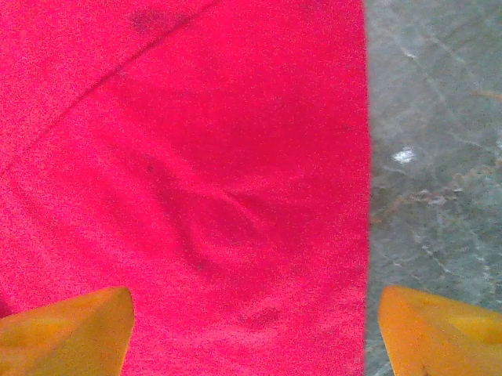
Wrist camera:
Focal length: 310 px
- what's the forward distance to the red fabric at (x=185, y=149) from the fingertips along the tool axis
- 32 millimetres.
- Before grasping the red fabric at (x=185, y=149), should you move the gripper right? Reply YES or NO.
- NO.
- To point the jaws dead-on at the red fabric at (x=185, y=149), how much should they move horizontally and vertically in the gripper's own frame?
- Left 24 millimetres, up 37 millimetres.
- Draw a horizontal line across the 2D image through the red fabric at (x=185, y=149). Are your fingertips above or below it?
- Below.
